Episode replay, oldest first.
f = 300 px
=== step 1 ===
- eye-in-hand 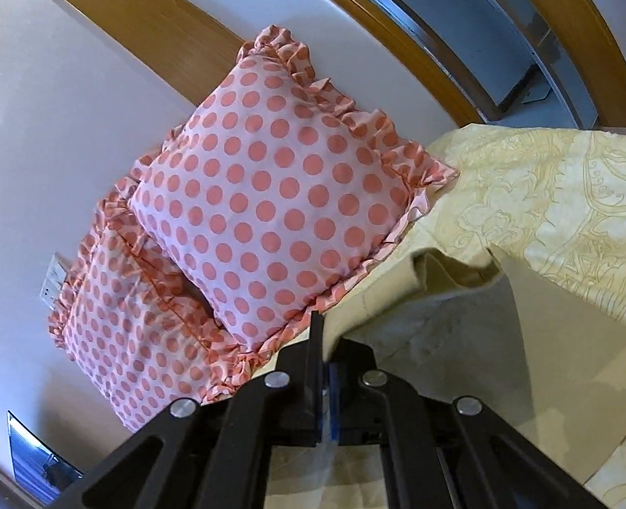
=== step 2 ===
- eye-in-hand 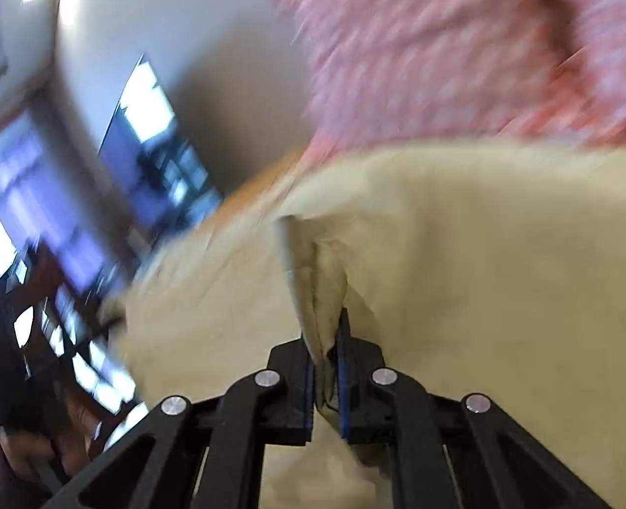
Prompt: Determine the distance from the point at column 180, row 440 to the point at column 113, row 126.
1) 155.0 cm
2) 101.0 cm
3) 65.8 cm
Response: 1

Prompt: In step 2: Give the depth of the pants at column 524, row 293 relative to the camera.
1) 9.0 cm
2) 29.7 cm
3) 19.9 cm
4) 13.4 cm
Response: 4

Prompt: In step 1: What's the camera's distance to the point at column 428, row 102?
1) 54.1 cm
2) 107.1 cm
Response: 1

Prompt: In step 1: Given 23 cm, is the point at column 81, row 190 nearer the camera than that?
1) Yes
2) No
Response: 2

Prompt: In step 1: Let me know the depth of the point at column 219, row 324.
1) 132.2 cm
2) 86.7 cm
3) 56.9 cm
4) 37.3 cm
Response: 3

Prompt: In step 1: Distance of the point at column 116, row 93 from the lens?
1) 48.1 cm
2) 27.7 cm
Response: 1

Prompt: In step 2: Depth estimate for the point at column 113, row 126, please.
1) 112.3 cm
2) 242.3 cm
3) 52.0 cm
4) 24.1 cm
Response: 1

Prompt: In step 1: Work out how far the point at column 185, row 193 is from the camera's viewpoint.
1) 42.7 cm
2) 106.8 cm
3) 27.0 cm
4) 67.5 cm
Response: 1

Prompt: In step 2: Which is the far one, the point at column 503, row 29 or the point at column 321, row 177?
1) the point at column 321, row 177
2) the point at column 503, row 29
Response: 1

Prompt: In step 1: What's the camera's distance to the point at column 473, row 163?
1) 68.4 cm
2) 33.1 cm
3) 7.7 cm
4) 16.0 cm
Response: 2

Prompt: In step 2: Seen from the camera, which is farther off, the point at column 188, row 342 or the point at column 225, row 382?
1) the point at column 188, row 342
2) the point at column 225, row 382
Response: 1

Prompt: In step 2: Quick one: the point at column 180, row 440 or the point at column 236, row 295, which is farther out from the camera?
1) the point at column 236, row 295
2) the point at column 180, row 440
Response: 1

